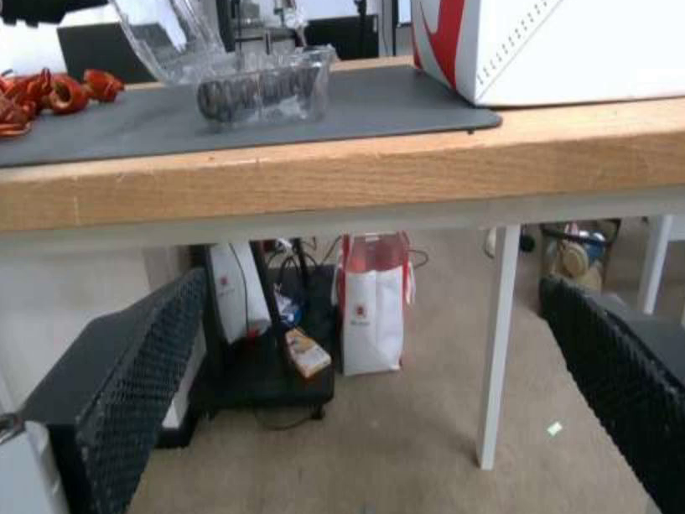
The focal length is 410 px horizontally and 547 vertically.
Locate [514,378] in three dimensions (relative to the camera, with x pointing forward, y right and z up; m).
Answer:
(1.239, 0.526, -0.281)

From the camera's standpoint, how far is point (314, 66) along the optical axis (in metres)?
0.247

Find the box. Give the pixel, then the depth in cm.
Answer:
[264, 90], 25.0 cm

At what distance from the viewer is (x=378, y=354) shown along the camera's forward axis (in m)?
1.290

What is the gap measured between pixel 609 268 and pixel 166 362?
1.924m

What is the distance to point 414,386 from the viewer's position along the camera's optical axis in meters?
1.242

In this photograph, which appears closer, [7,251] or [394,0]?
[7,251]

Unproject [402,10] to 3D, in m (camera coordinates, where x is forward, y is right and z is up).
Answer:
(2.524, 0.373, 1.149)

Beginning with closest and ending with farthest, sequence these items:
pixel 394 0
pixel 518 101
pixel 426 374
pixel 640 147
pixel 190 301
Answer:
pixel 190 301
pixel 640 147
pixel 518 101
pixel 426 374
pixel 394 0

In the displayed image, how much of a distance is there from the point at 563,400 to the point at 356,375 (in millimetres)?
607

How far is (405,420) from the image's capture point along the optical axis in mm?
1140

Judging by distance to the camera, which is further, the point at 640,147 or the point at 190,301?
the point at 640,147

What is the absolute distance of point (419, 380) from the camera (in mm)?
1259

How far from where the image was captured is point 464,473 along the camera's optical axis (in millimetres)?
1006

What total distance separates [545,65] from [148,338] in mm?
252

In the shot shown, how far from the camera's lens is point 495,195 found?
20.5 centimetres

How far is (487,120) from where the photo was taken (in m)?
0.225

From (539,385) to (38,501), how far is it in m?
1.339
